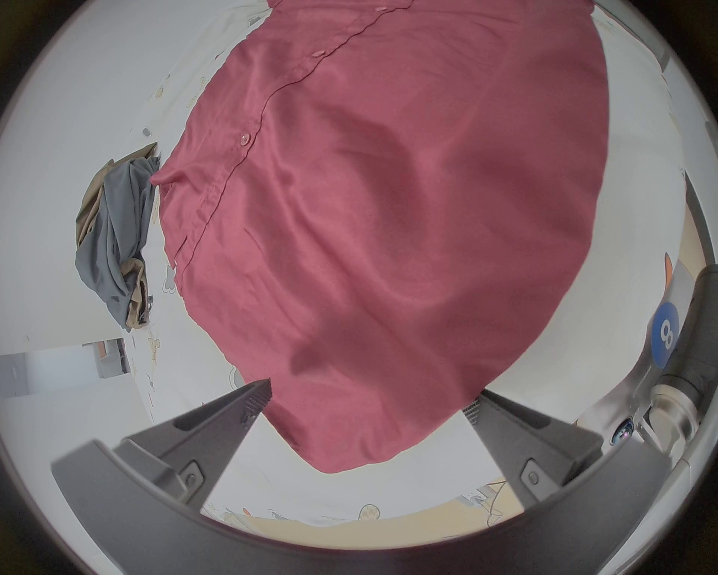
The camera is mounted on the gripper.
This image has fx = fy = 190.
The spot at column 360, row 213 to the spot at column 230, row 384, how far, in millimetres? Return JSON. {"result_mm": 183}
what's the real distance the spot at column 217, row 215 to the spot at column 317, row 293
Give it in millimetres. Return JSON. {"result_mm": 119}
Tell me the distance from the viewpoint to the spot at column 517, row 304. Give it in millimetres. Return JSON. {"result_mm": 73}
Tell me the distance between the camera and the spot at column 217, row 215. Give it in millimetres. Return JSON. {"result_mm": 135}
